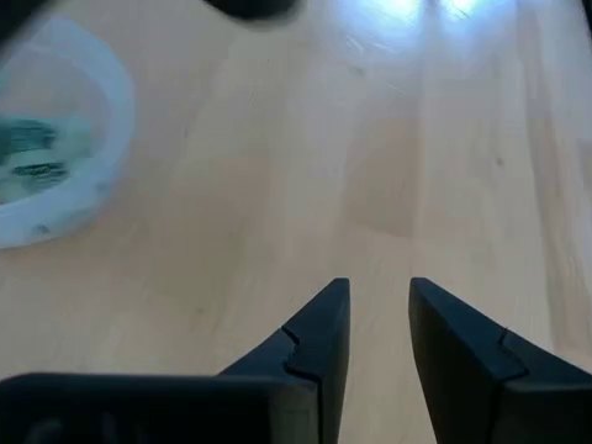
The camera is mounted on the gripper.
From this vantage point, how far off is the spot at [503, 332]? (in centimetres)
6.9 cm
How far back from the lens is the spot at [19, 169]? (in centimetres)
19.2 cm
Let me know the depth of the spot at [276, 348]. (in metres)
0.066 m
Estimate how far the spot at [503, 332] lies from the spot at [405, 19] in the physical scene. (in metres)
0.345 m
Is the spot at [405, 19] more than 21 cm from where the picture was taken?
yes
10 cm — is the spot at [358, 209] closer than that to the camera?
no
